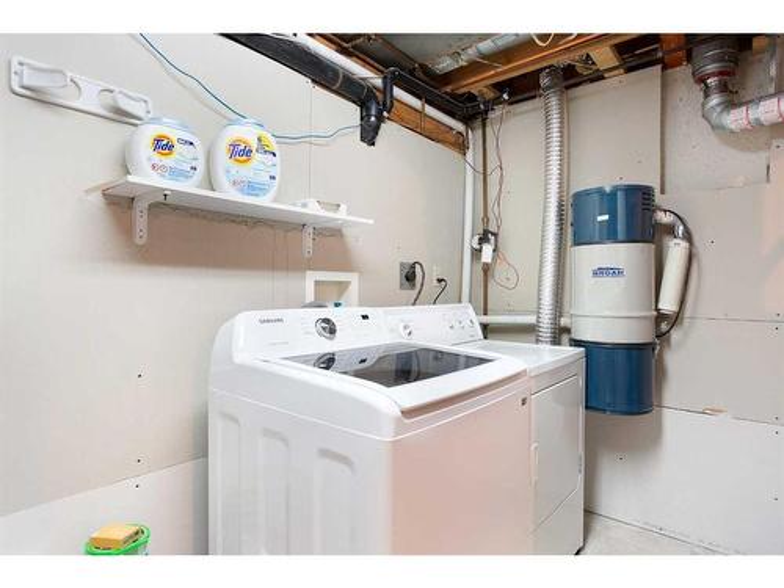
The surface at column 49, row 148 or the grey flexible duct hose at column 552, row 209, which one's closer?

The surface at column 49, row 148

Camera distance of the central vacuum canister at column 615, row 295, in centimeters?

Approx. 195.9 centimeters

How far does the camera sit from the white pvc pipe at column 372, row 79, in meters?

Approx. 2.120 meters

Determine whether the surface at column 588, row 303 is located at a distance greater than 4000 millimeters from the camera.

No

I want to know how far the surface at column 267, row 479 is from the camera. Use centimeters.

Approx. 134.4 centimeters

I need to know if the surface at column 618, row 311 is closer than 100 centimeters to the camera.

No

